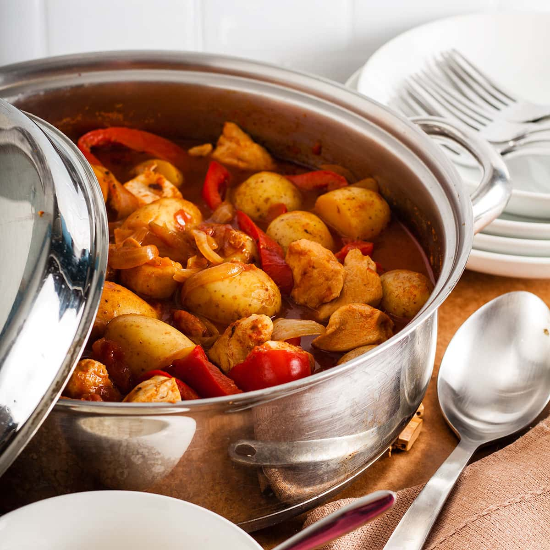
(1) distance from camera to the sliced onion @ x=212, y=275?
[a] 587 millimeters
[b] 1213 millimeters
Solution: [a]
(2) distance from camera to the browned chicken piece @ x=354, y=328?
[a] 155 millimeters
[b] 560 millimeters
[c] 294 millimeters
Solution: [b]
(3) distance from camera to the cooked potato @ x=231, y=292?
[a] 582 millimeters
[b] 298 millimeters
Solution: [a]
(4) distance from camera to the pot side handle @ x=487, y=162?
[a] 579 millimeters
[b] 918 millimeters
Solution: [a]
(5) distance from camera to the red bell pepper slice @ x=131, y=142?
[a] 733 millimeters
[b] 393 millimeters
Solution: [a]
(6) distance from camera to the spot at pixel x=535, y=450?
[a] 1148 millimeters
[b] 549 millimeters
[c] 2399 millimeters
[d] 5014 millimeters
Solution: [b]
